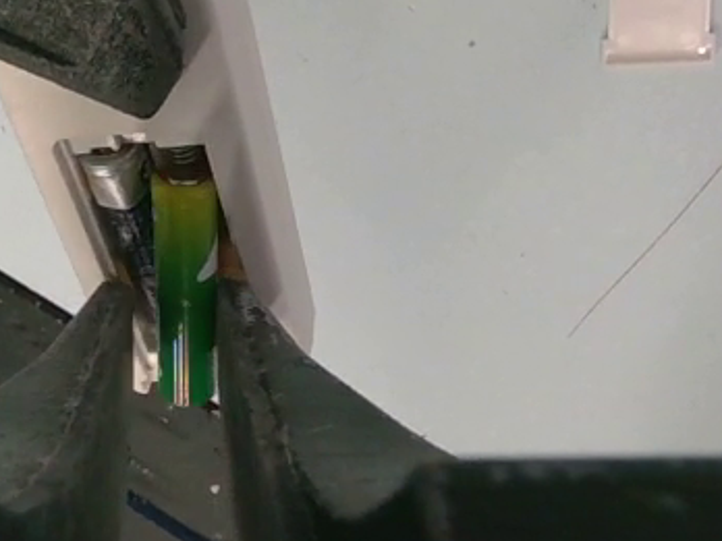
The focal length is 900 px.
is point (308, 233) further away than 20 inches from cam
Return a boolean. false
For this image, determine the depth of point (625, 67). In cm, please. 25.6 centimetres
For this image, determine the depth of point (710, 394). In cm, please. 29.5 centimetres
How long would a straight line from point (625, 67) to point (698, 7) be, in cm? 2.2 centimetres
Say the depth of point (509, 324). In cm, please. 29.6 centimetres
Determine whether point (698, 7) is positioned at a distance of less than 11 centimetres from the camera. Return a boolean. false
